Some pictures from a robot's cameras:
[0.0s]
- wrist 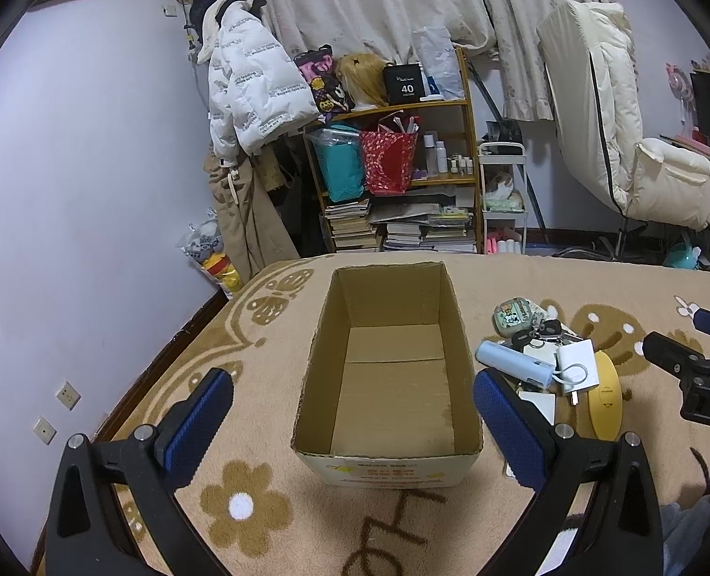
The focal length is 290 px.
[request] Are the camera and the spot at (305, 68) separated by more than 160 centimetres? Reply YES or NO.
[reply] NO.
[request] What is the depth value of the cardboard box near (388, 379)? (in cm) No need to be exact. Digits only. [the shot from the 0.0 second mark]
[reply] 35
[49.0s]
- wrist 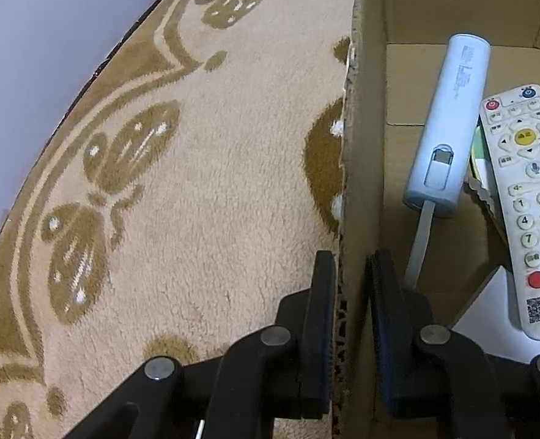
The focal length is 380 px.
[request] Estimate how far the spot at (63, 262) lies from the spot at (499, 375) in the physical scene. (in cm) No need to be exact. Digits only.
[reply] 31
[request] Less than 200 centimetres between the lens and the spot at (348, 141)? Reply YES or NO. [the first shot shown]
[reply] YES.
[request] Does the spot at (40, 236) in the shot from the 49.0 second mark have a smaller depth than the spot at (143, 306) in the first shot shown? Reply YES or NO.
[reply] YES.
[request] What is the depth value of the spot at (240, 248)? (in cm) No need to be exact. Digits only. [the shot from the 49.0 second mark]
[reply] 22
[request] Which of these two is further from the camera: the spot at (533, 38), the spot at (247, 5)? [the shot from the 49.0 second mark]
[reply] spot at (247, 5)
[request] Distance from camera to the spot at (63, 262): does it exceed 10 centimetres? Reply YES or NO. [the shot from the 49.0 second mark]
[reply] YES.
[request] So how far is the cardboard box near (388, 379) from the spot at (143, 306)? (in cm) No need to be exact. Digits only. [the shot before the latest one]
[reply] 113
